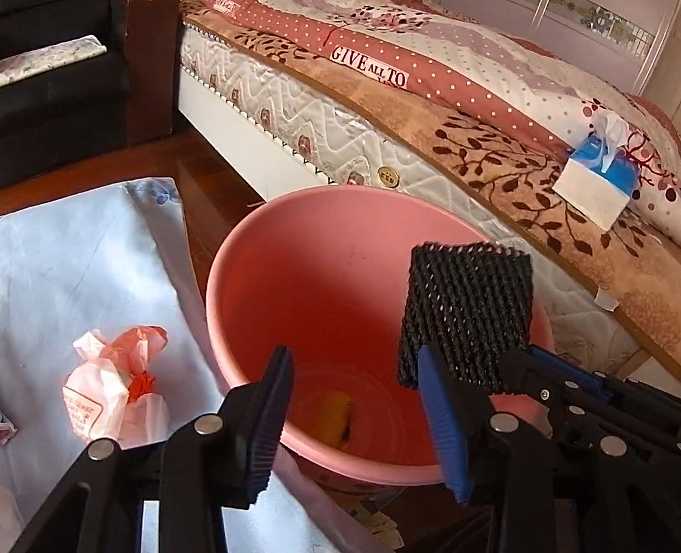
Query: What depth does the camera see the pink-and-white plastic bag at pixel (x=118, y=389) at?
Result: Maybe 14.1 centimeters.
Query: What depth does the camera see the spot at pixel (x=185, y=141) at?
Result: Maybe 125.4 centimeters.
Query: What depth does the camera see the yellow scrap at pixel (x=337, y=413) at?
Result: Maybe 35.7 centimeters.
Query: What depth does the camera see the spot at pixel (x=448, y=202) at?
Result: Maybe 54.3 centimeters.
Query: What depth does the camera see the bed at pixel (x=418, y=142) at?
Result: Maybe 52.8 centimeters.
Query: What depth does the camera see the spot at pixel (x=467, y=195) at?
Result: Maybe 51.6 centimeters.
